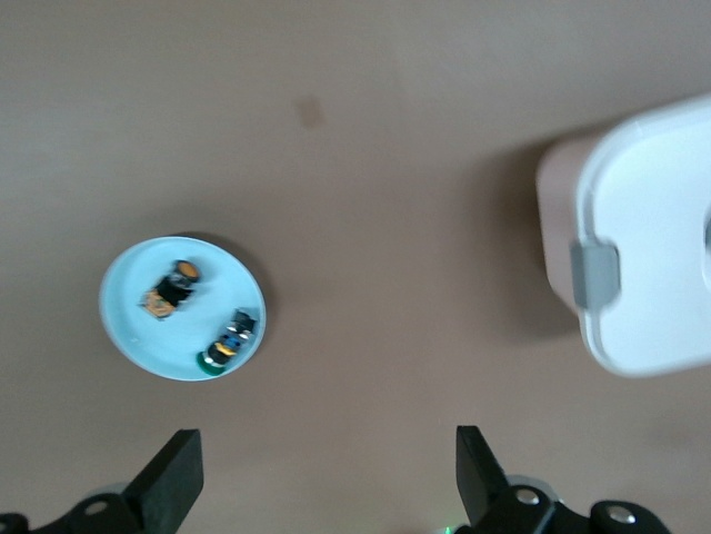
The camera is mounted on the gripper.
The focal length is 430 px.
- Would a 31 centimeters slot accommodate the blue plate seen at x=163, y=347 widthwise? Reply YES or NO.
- YES
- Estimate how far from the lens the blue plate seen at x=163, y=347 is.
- 53.6 centimeters
